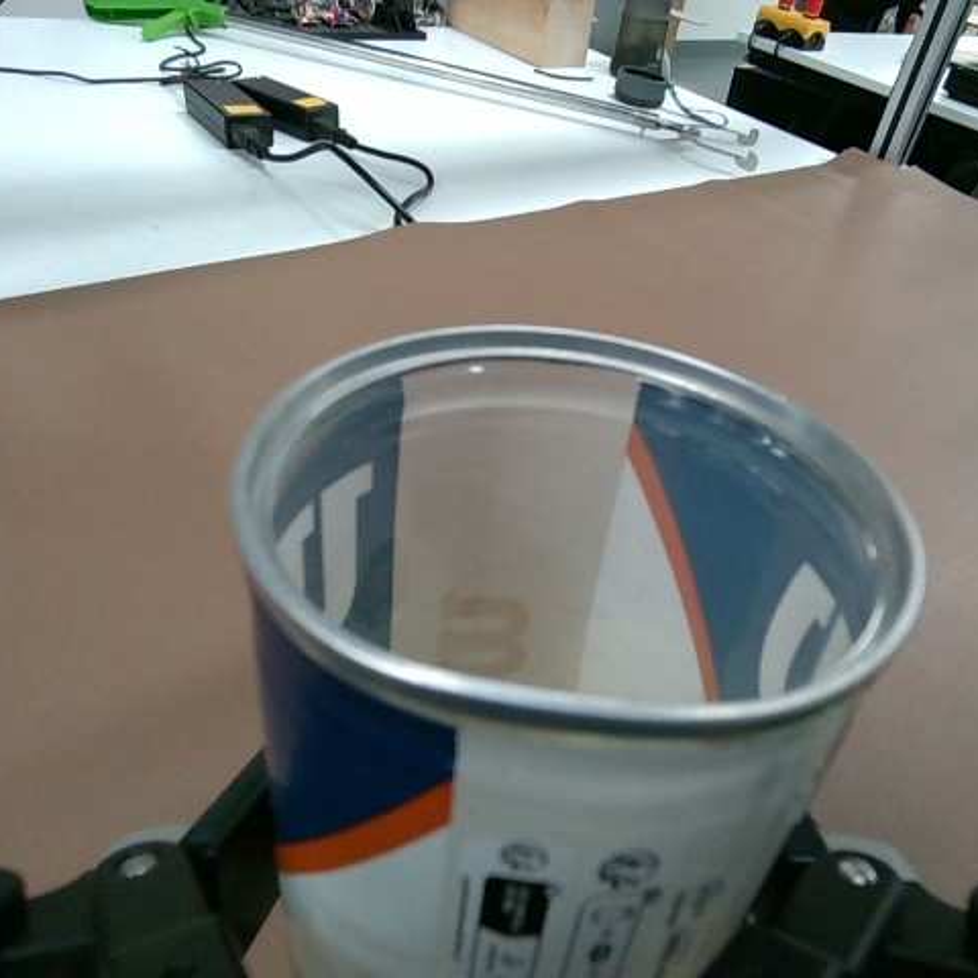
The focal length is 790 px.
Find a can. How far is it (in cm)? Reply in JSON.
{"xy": [581, 589], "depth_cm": 16.8}
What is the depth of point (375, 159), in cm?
74.5
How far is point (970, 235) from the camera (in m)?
0.84
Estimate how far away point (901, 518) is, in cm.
11.9
